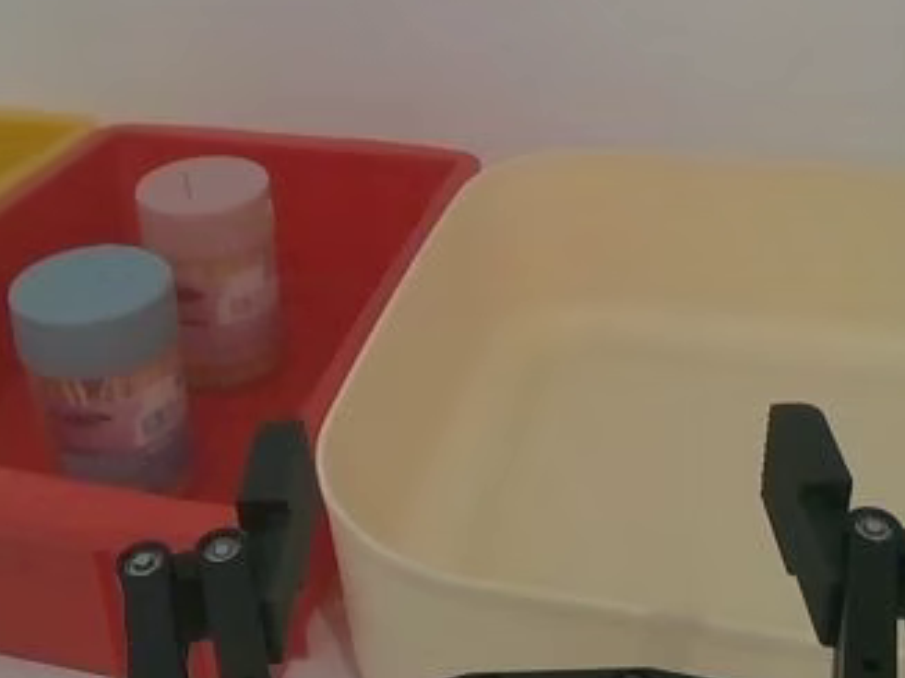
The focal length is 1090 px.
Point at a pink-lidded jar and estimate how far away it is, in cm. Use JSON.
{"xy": [206, 220], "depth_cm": 38.2}
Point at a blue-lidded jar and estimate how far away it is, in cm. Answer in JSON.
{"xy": [95, 322], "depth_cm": 31.3}
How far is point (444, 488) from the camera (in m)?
0.366
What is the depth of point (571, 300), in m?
0.456
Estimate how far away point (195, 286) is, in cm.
39.1
